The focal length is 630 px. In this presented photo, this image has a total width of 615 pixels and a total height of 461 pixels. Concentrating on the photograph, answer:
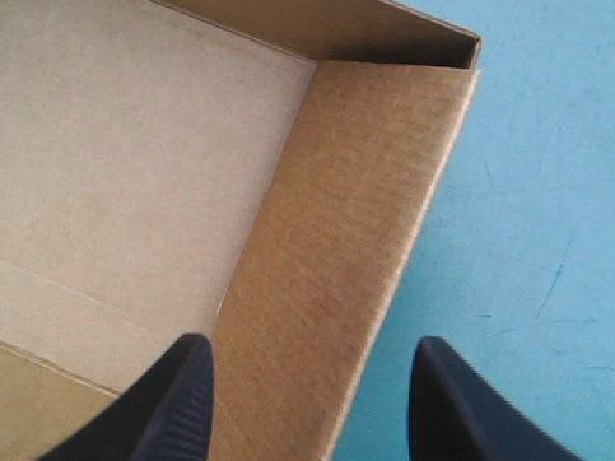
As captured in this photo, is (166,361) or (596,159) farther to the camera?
(596,159)

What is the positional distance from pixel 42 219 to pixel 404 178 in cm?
18.8

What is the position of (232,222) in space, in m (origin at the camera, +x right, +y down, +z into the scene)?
(-0.034, -0.004, 0.287)

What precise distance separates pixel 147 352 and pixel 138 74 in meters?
0.13

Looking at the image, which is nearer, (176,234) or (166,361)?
(166,361)

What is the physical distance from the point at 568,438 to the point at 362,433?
91 millimetres

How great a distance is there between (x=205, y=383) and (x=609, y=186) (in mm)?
230

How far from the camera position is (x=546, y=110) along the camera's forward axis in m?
0.28

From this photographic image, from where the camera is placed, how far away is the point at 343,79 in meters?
0.24

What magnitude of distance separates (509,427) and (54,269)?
250 mm

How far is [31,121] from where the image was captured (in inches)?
11.39

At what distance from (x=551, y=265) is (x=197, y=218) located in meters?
0.16

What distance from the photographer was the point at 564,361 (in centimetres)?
28.3

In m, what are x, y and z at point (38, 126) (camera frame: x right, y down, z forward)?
(-0.124, -0.048, 0.289)

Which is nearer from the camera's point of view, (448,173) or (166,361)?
(166,361)

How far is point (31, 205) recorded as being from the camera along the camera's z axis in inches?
11.45

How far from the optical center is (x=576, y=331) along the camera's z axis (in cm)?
28.3

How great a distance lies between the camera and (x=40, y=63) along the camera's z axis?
0.29 metres

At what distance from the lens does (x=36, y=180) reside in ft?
0.95

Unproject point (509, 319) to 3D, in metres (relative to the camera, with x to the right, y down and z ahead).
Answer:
(0.090, 0.040, 0.284)

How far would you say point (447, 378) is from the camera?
0.10 metres
